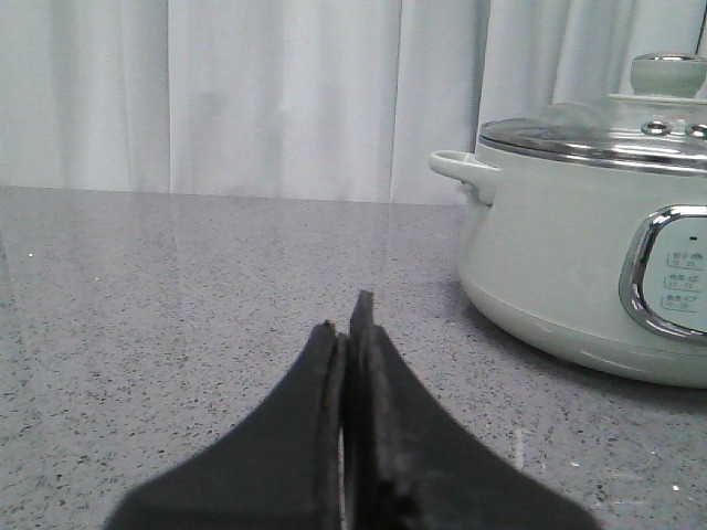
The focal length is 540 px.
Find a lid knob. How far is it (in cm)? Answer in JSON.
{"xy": [668, 75], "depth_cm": 35.5}
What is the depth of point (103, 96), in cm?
74.3
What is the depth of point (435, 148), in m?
0.771
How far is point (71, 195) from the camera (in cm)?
75.8
